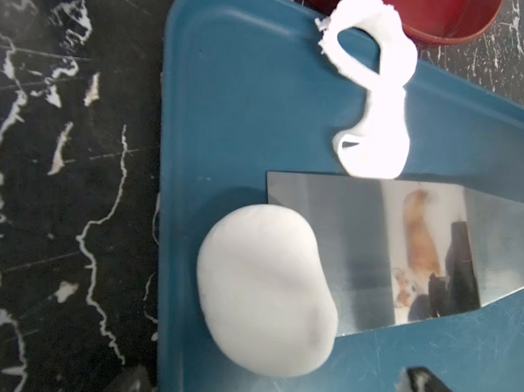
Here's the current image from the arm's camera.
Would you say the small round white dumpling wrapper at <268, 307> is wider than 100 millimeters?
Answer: No
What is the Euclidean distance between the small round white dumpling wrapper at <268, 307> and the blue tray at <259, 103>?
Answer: Roughly 87 millimeters
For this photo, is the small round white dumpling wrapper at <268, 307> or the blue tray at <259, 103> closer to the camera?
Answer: The small round white dumpling wrapper
